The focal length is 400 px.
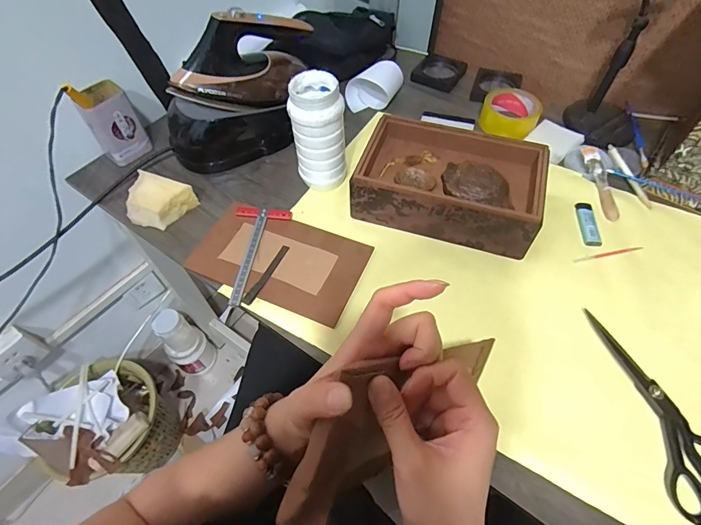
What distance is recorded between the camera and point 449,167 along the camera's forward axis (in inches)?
23.24

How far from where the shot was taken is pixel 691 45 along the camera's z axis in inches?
24.10

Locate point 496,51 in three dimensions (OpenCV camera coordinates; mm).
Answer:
(303, -438, 821)

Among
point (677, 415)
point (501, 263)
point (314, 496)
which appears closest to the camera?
point (314, 496)

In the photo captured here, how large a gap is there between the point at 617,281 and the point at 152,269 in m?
0.944

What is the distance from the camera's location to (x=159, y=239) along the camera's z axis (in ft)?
2.054

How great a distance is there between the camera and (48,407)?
2.798 feet

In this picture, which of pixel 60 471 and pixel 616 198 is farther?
pixel 60 471

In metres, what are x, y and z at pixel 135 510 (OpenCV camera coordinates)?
(-0.183, 0.211, 0.336)

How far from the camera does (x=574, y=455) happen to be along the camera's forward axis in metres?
0.427

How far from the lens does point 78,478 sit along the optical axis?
812 mm

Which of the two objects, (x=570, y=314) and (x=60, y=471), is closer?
(x=570, y=314)

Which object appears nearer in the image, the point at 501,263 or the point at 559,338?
the point at 559,338

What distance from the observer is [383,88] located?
72.2 centimetres

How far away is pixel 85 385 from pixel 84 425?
90 mm

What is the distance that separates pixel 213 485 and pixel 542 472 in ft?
1.056

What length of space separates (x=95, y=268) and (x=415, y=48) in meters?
0.830

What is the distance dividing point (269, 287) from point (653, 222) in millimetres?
576

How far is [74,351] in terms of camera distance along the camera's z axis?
92.6 centimetres

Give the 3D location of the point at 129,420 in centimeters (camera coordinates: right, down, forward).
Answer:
(-48.4, 34.5, 86.5)

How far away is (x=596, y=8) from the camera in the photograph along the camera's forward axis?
2.177ft

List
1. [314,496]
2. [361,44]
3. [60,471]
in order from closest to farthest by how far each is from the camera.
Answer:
[314,496], [361,44], [60,471]

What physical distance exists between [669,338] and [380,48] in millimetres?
708
